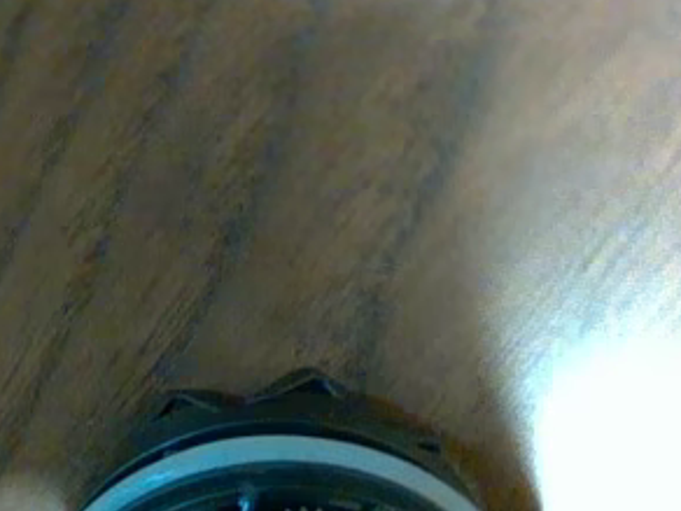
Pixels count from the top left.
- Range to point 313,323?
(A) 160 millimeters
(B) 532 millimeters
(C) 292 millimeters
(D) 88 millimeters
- D
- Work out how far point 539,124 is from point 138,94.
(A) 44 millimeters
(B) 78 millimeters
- A
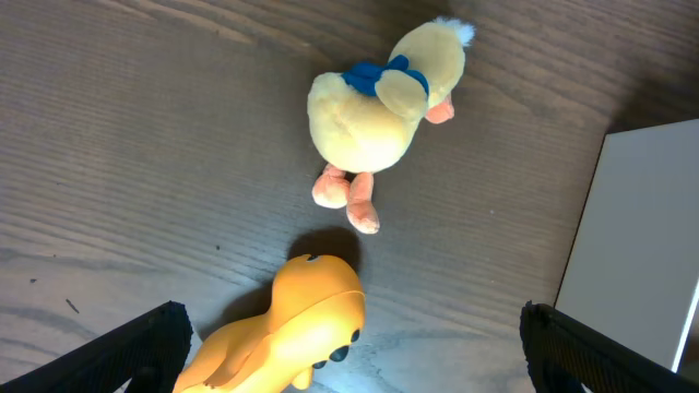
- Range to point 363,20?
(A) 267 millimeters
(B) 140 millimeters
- A
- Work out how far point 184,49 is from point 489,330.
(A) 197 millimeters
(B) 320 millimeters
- B
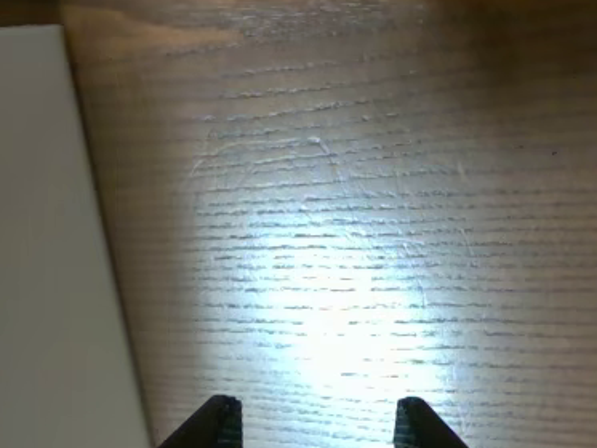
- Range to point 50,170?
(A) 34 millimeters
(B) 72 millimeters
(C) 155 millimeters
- C
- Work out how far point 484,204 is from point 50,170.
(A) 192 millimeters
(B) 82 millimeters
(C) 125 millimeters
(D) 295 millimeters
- C
